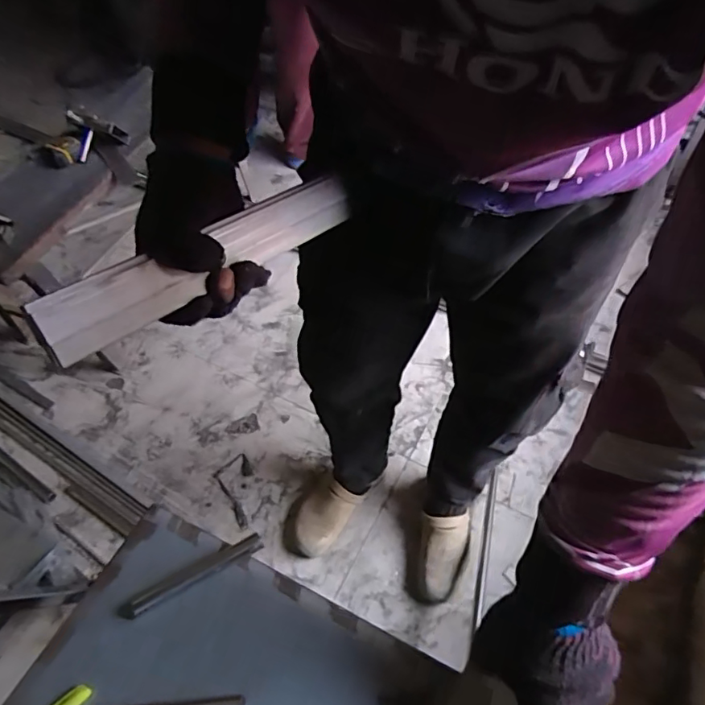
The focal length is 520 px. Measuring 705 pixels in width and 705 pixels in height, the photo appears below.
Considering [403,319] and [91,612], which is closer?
[91,612]

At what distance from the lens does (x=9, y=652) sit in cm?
99.3

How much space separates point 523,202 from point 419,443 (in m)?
0.832

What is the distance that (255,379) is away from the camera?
131.7 centimetres

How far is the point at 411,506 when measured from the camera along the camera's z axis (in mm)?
1118

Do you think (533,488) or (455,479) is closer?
(455,479)

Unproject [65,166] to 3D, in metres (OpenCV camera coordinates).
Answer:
(-0.670, -0.433, 1.204)

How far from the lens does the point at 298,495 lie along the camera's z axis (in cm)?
113.7

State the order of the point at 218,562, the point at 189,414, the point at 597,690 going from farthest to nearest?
1. the point at 189,414
2. the point at 218,562
3. the point at 597,690

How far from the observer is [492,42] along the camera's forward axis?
9.41 inches

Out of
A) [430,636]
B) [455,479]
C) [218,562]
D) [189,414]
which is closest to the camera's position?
[218,562]

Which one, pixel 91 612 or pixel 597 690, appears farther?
pixel 91 612

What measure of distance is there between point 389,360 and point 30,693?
0.527 meters

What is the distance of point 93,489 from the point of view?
3.828 feet

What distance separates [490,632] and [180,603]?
12.20 inches

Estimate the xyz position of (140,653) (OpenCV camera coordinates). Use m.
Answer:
(-0.207, 0.294, 0.504)

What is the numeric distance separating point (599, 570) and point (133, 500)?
104.7 centimetres

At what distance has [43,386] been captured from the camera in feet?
4.409

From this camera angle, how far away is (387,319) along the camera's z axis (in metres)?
0.658

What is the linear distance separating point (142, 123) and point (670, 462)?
1481 mm

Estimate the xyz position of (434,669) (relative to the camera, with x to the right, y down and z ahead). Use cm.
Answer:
(7.6, 29.4, 47.8)

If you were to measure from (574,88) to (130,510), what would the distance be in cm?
115.6

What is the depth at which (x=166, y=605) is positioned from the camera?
529 mm
